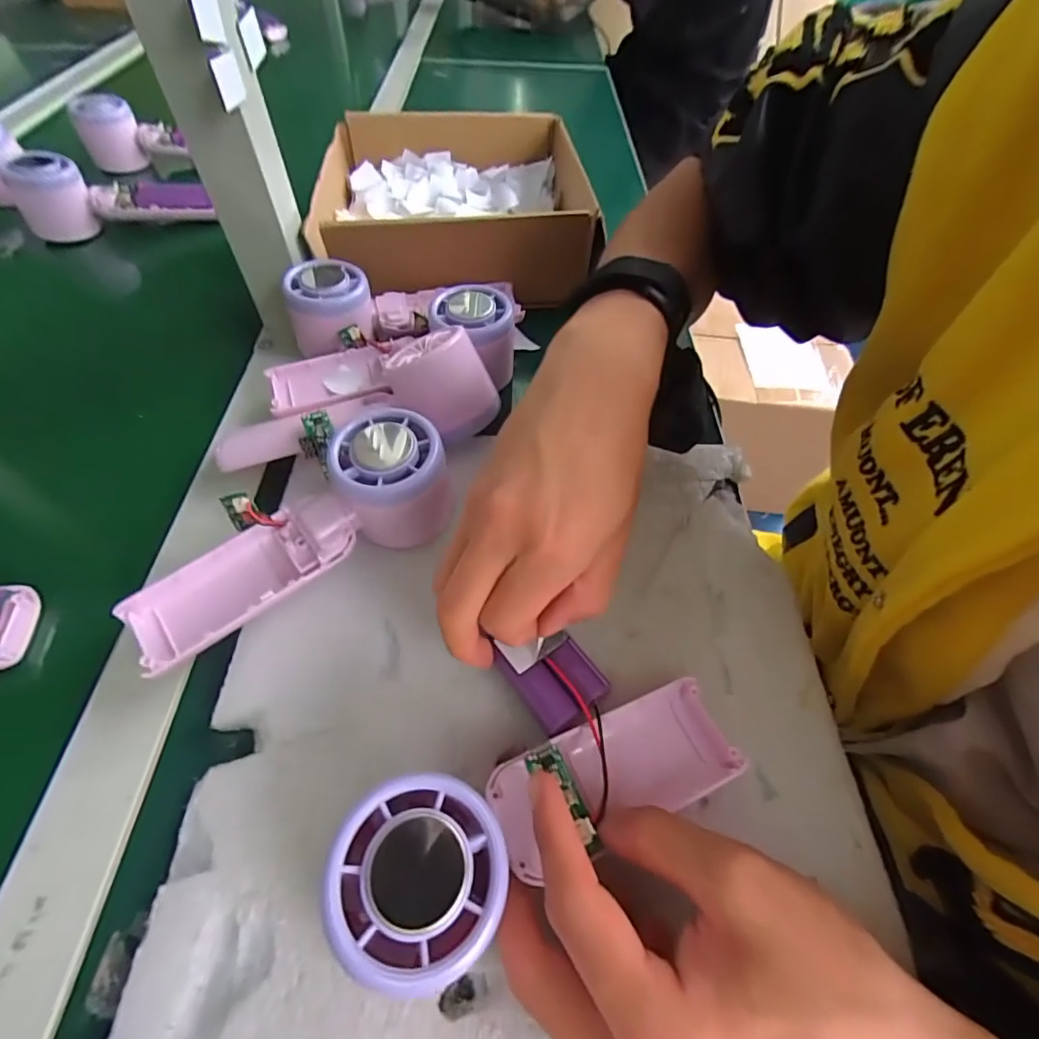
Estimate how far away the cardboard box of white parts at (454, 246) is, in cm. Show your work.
Edge pixels: (303, 221), (604, 236)
Real size ~ 26.4 cm
Apparent size = sqrt((604 - 303)**2 + (236 - 221)**2) = 301 px
Focal length ~ 510 px
Distance = focal length * real size / apparent size = 510 * 26.4 / 301 = 44.7 cm
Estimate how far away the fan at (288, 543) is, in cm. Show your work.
Edge pixels: (114, 616), (444, 454)
Real size ~ 18.8 cm
Apparent size = sqrt((444 - 114)**2 + (616 - 454)**2) = 368 px
Distance = focal length * real size / apparent size = 510 * 18.8 / 368 = 26.1 cm
